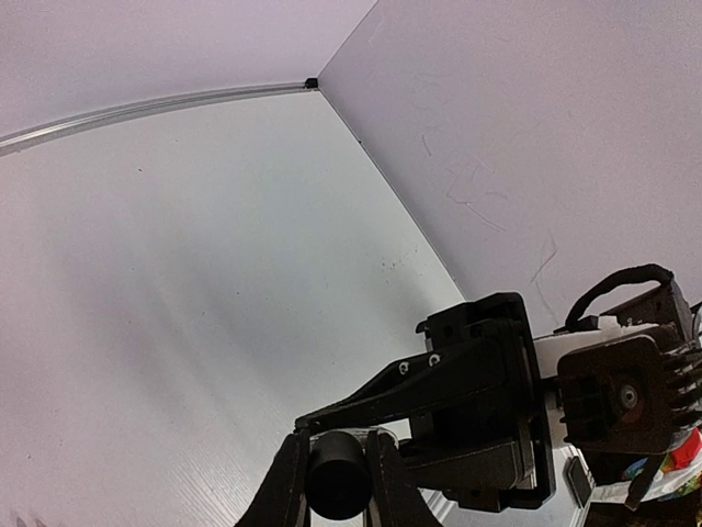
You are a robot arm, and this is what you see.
[INFO] range delta the surface at (544, 203) minus the surface at (43, 113): 214 mm.
[INFO] foreground pick, the surface at (221, 352) vs the surface at (478, 421): The surface at (478, 421).
[INFO] the surface at (150, 67) z-depth: 483 mm.
[INFO] the surface at (135, 463) camera depth: 320 mm.
[INFO] the surface at (248, 199) z distance from camera: 563 mm.
[INFO] the surface at (221, 352) distance from the surface at (43, 113): 439 mm.
